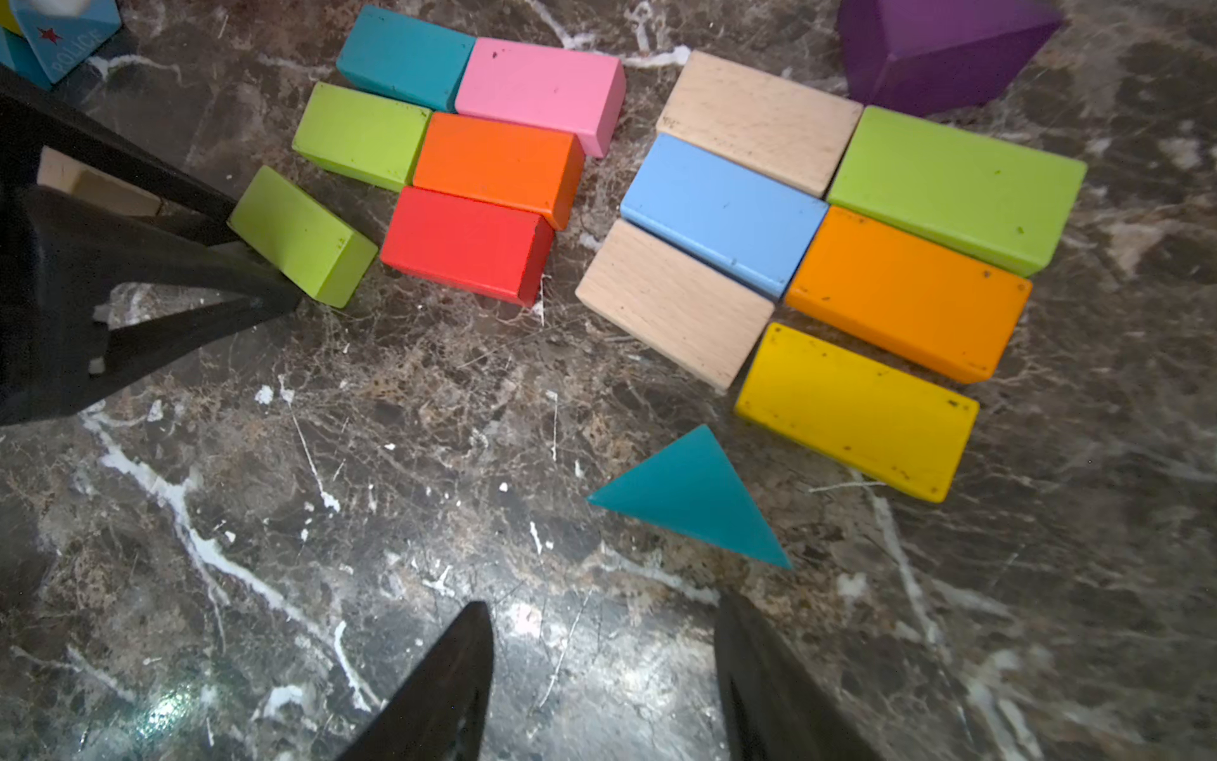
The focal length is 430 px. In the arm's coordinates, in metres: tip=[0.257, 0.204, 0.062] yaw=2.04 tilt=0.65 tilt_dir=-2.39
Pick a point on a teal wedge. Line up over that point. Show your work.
Teal wedge: pixel (692, 502)
Where the gripper would land: (640, 561)
Gap right in the image ≈ 0.019 m
Gap up in the image ≈ 0.022 m
Image right, in the arm's axes = (cos(yaw), sin(yaw)) = (cos(2.04), sin(2.04)) = (-0.452, 0.892)
Image up, in the arm's axes = (-sin(yaw), cos(yaw)) = (-0.892, -0.452)
Move = gap right × image right + gap up × image up = 0.019 × (-0.452, 0.892) + 0.022 × (-0.892, -0.452) = (-0.028, 0.007) m
Target = tip + move = (0.257, 0.204) + (-0.028, 0.007) = (0.229, 0.211) m
Distance to move = √((-0.028)² + 0.007²) = 0.029 m
Already lined up (within 0.02 m)? 0.029 ≥ 0.02, so no
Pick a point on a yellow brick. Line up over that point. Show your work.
Yellow brick: pixel (857, 407)
Where the gripper would land: (640, 561)
Gap right in the image ≈ 0.065 m
Gap up in the image ≈ 0.047 m
Image right, in the arm's axes = (cos(yaw), sin(yaw)) = (cos(2.04), sin(2.04)) = (-0.452, 0.892)
Image up, in the arm's axes = (-sin(yaw), cos(yaw)) = (-0.892, -0.452)
Move = gap right × image right + gap up × image up = 0.065 × (-0.452, 0.892) + 0.047 × (-0.892, -0.452) = (-0.071, 0.037) m
Target = tip + move = (0.257, 0.204) + (-0.071, 0.037) = (0.186, 0.241) m
Distance to move = √((-0.071)² + 0.037²) = 0.080 m
Already lined up (within 0.02 m)? 0.080 ≥ 0.02, so no
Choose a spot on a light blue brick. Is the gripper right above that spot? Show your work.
Light blue brick: pixel (724, 210)
Where the gripper would land: (640, 561)
Gap right in the image ≈ 0.030 m
Gap up in the image ≈ 0.106 m
Image right, in the arm's axes = (cos(yaw), sin(yaw)) = (cos(2.04), sin(2.04)) = (-0.452, 0.892)
Image up, in the arm's axes = (-sin(yaw), cos(yaw)) = (-0.892, -0.452)
Move = gap right × image right + gap up × image up = 0.030 × (-0.452, 0.892) + 0.106 × (-0.892, -0.452) = (-0.108, -0.021) m
Target = tip + move = (0.257, 0.204) + (-0.108, -0.021) = (0.149, 0.183) m
Distance to move = √((-0.108)² + (-0.021)²) = 0.110 m
Lined up (within 0.02 m)? 0.110 ≥ 0.02, so no
